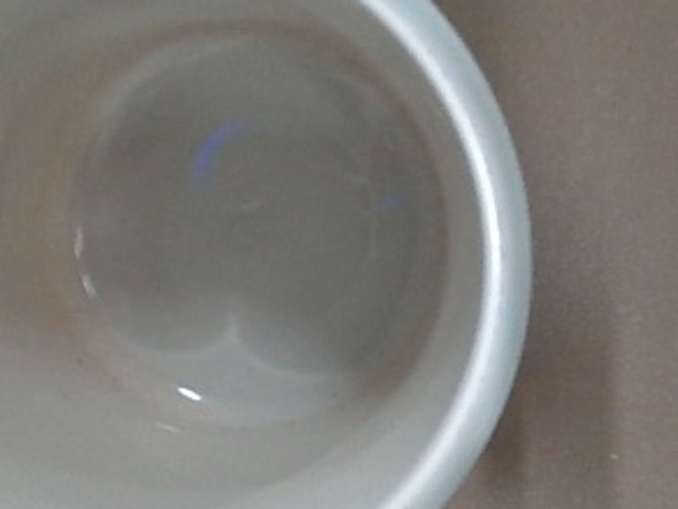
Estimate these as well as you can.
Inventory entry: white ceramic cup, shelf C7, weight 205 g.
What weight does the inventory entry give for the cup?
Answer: 205 g
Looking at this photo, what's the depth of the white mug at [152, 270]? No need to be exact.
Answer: 20 cm
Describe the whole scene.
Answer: The photo looks down into a white, round container that fills most of the view and is cut off at the left. Its inside is pale and shaded, with a few bright reflections and small bluish-purple glints near the bottom. A plain brownish surface shows on the right.
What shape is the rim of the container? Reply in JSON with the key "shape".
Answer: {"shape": "round"}
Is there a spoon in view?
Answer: No, there is no spoon in view.
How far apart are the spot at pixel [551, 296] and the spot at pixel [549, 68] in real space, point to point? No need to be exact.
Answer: 5 cm
